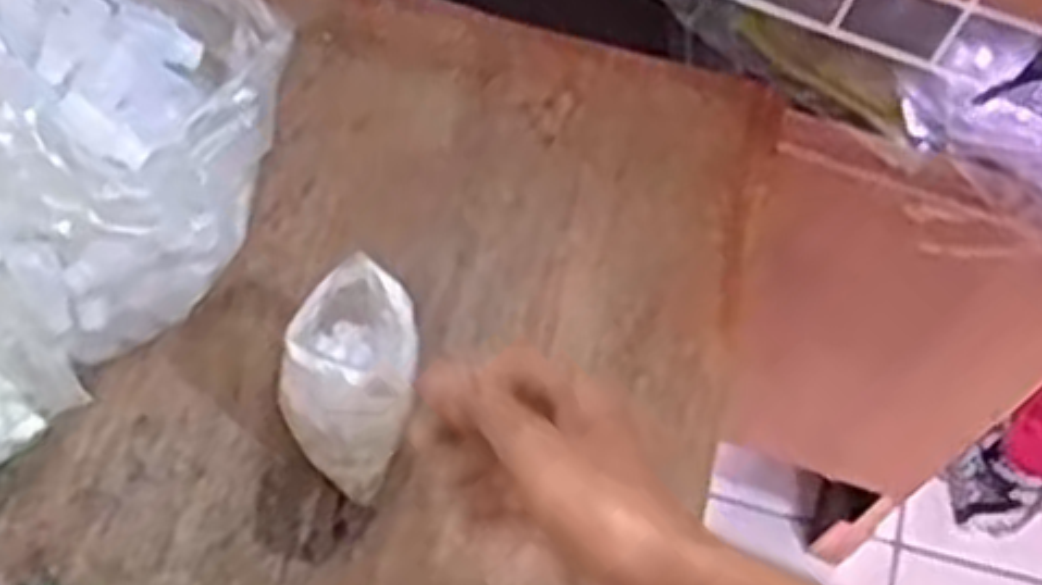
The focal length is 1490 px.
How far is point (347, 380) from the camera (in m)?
0.683
